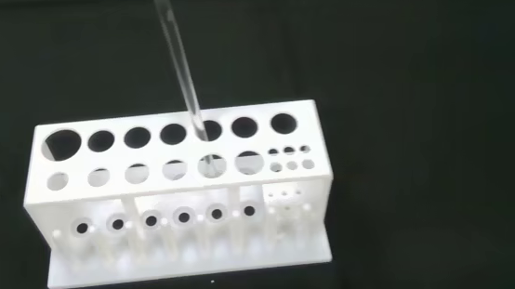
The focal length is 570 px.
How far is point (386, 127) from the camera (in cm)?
55.2
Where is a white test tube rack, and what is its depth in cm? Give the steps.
Position in the image: (134, 211)
Edge pixels: (26, 209), (331, 180)
Apparent size = √((331 - 26)² + (209 - 180)²) = 306 px
Actual size ≈ 22.6 cm
Distance = focal length × actual size / apparent size = 570 × 22.6 / 306 = 42.1 cm
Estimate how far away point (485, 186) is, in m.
0.509
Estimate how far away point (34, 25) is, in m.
0.657
